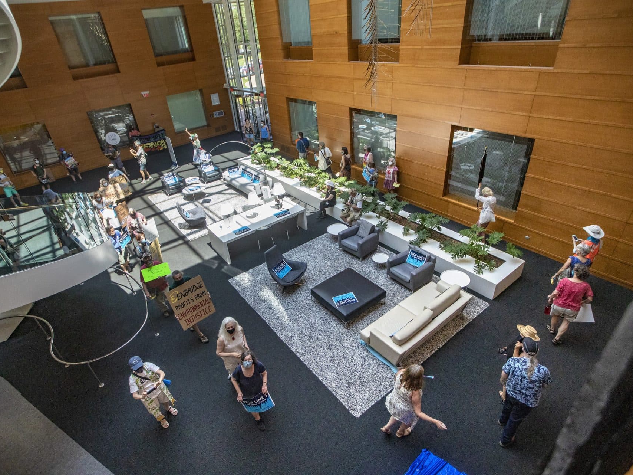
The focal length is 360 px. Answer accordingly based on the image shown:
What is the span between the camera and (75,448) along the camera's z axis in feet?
18.5

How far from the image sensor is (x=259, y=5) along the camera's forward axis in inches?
546

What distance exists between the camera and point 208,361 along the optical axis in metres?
6.85

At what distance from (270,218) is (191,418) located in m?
5.58

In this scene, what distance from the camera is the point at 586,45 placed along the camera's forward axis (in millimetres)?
6851

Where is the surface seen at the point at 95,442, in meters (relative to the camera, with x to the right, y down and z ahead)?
(-3.59, 3.32, 5.69)

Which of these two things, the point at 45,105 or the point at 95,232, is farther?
the point at 45,105

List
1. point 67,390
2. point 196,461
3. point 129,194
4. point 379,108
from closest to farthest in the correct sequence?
point 196,461 < point 67,390 < point 379,108 < point 129,194

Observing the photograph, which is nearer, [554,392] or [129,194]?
[554,392]

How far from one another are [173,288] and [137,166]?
1294 cm

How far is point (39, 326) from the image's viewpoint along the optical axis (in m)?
7.92

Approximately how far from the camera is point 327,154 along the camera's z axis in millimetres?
12738

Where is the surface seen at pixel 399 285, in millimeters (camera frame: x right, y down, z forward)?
(1921, 1114, 8364)

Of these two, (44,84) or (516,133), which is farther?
(44,84)

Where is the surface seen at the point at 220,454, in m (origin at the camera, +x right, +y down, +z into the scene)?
(-1.47, 3.31, 5.42)

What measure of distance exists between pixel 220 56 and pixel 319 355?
18.4 metres

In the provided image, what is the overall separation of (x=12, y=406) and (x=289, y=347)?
17.1 feet

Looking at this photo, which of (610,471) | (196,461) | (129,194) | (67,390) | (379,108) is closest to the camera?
(610,471)

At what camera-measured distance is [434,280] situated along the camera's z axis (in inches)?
331

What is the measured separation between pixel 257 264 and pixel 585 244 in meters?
7.10

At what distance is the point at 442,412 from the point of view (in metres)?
5.73

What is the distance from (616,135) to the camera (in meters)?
7.02

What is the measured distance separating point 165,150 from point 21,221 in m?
12.6
